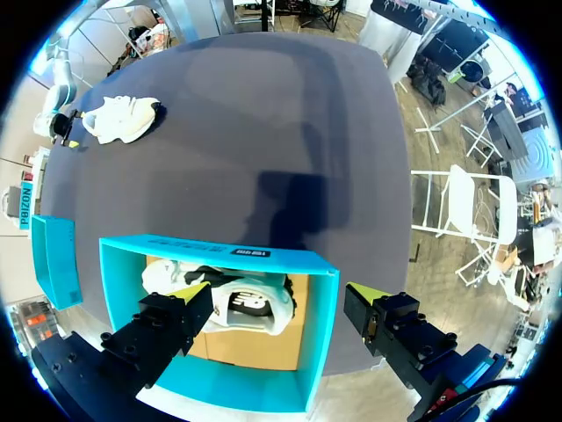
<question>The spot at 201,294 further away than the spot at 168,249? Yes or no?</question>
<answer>No</answer>
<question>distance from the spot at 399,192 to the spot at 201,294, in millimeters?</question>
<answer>Roughly 419 mm</answer>
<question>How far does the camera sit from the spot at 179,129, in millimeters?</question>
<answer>Roughly 350 mm</answer>
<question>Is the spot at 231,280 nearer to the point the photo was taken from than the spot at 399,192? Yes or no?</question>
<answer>Yes</answer>
